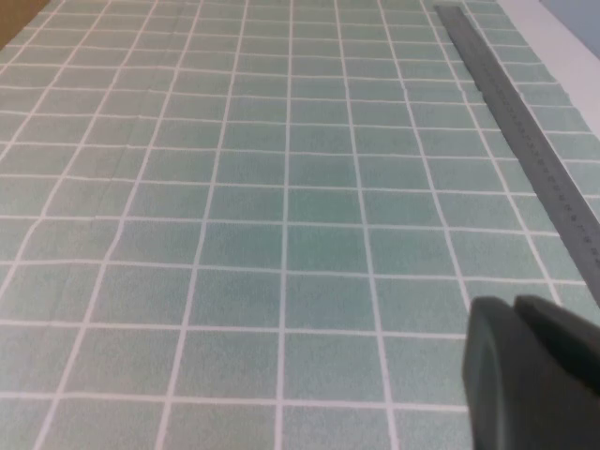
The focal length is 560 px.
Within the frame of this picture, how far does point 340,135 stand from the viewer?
42.3cm

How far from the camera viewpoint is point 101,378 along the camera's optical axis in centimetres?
25.8

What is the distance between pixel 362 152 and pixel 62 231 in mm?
207

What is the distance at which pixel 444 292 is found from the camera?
1.005 feet

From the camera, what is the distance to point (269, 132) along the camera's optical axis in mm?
424

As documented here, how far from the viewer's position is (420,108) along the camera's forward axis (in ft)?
1.507

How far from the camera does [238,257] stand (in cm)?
32.0

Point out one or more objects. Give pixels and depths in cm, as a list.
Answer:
- metal ruler (525, 141): 42.5 cm

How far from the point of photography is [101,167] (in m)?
0.381

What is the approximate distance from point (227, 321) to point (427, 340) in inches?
3.94

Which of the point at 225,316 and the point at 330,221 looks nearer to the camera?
the point at 225,316

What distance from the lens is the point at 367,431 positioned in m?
0.243

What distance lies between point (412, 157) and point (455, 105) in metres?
0.090

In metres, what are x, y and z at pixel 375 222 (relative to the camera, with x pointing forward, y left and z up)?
(0.348, -0.051, 0.005)

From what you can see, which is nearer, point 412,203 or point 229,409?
point 229,409

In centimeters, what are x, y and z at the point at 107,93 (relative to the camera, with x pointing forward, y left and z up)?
(46.0, 15.0, 11.2)

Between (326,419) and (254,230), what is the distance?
129 millimetres
